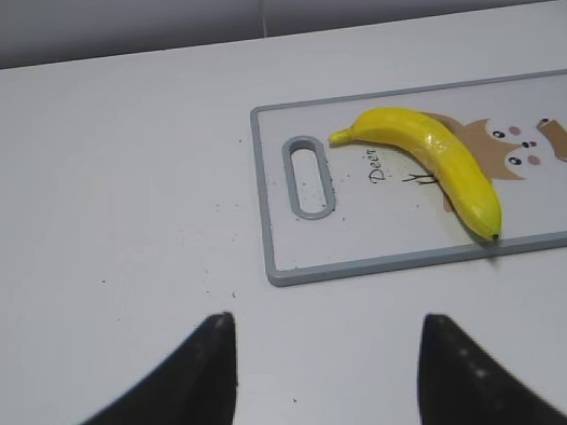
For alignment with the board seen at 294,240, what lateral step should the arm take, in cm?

About 2.2 cm left, I think.

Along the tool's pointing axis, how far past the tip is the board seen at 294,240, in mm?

311 mm ahead.

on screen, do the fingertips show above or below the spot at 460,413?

The fingertips appear above the spot at 460,413 in the shot.

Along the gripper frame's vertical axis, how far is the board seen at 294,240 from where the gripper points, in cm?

You'd move 11.2 cm down.

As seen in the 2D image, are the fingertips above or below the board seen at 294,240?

In the 2D image, the fingertips are below the board seen at 294,240.

